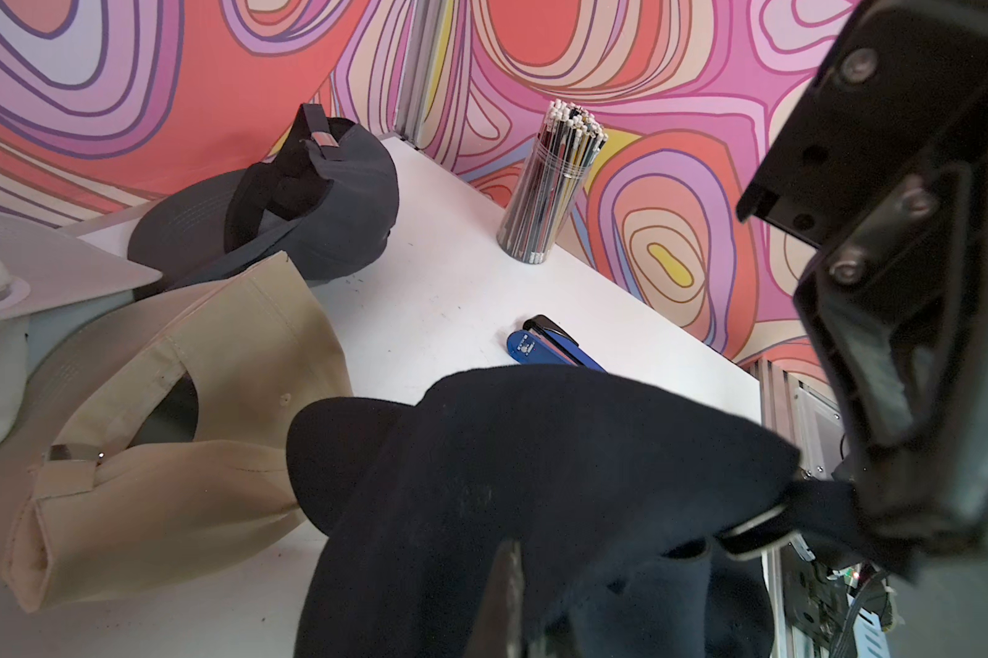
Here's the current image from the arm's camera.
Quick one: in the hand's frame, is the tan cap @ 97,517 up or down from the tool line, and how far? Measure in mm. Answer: Down by 55 millimetres.
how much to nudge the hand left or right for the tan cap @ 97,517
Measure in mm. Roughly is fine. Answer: Left by 176 millimetres.
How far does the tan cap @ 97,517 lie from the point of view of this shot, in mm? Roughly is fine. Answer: About 173 millimetres.
